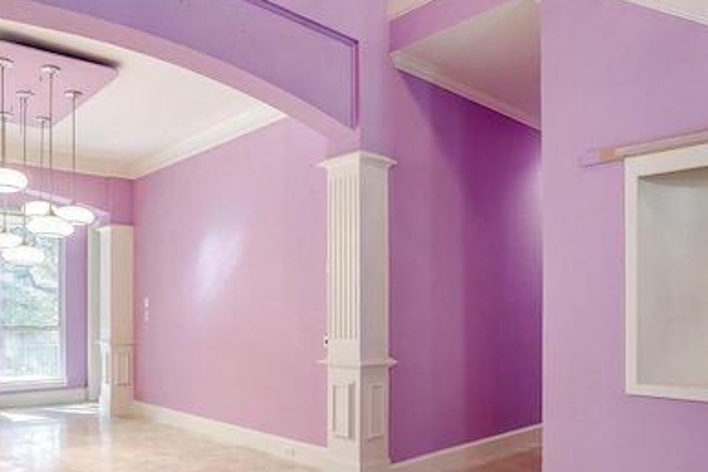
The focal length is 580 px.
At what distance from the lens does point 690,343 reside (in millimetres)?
3373

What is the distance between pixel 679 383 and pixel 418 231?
2.09m

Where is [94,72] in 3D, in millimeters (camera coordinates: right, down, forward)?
(-1995, -1246, 4393)

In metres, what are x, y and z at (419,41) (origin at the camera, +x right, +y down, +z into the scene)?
(0.44, -1.38, 4.48)

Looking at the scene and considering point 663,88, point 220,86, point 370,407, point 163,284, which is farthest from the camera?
point 163,284

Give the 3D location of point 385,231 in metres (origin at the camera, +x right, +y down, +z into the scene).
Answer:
(0.21, -0.02, 4.41)

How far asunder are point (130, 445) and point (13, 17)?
4015 millimetres

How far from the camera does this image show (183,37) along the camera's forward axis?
10.8ft

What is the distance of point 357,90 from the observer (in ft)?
14.2

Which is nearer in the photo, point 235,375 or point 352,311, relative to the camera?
point 352,311

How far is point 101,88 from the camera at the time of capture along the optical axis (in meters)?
4.75

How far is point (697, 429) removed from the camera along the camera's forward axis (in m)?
3.04

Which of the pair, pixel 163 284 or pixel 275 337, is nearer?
pixel 275 337

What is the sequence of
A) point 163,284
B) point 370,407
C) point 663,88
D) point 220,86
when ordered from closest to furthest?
point 663,88 → point 370,407 → point 220,86 → point 163,284

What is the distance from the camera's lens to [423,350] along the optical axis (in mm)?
4682

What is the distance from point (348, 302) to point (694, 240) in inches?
81.8

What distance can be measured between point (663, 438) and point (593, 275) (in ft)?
2.99

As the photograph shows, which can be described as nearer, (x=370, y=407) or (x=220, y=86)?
(x=370, y=407)

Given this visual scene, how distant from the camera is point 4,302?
737 cm

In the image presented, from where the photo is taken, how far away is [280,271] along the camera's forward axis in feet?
17.1

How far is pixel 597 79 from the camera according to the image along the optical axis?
3.56 metres

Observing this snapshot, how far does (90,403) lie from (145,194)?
10.4 feet

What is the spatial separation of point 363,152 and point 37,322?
5.95 m
